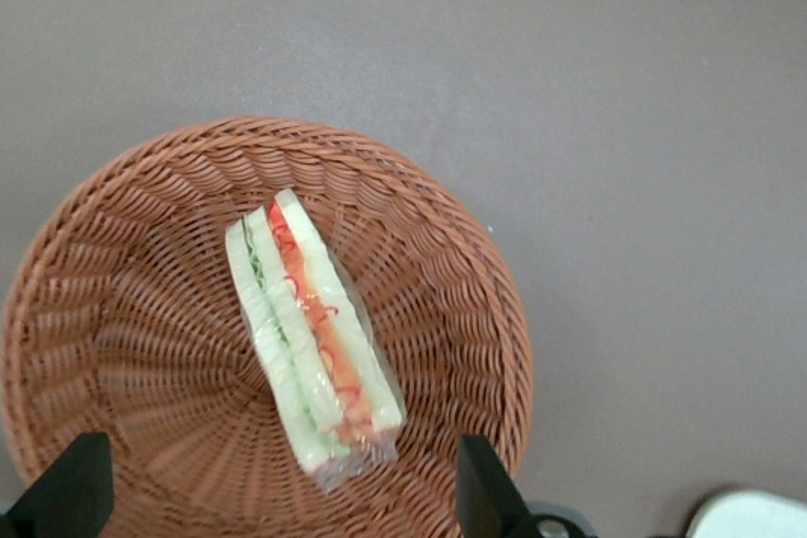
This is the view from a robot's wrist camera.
delta to the sandwich (gripper frame) (metres): right 0.005, up 0.001, forward 0.105
L/R of the basket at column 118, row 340 w.r.t. gripper: left
depth at the basket (metres): 0.359
